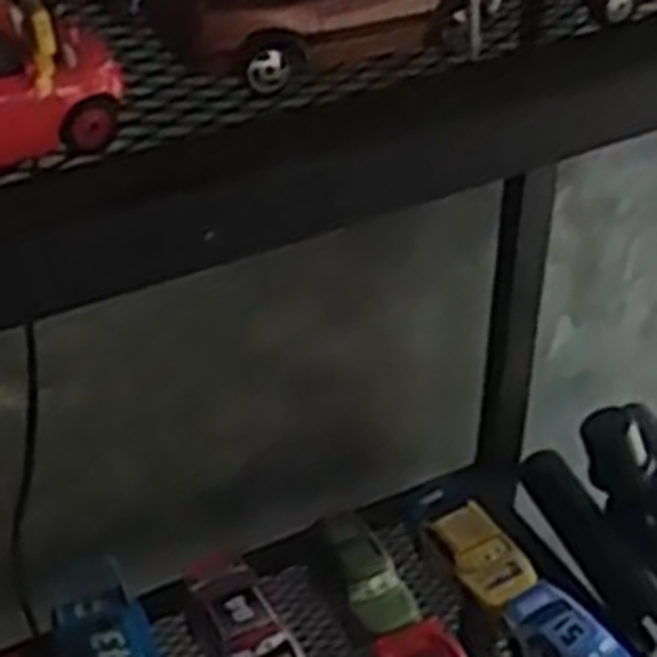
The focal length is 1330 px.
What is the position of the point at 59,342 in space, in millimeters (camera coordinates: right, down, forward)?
(-111, 6, 562)

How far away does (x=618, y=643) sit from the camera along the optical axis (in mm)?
554

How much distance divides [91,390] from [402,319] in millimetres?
157

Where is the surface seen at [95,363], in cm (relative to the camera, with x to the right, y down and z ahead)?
(-9.8, 1.5, 57.1)

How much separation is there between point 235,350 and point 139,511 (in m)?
0.084

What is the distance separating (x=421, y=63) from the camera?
0.276m

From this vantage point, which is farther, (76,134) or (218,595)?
(218,595)

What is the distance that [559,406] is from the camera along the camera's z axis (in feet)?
2.350

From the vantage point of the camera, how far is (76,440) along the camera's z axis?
576mm

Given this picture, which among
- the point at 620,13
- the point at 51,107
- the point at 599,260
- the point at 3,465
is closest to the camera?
the point at 51,107

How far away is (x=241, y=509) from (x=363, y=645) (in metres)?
0.092

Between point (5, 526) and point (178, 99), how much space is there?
0.372 m

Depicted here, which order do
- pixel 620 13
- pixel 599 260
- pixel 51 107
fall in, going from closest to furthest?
pixel 51 107 → pixel 620 13 → pixel 599 260

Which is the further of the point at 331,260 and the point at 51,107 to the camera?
the point at 331,260

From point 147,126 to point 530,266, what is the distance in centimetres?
36.5

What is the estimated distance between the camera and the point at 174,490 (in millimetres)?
604

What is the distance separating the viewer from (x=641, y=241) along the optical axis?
0.685 m

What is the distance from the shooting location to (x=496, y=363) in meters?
0.632

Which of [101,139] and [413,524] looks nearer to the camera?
[101,139]

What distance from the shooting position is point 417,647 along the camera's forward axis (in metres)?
0.568

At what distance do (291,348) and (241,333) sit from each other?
0.092ft

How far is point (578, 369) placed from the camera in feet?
2.360

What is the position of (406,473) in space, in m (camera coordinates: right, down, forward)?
(0.042, 0.078, 0.708)
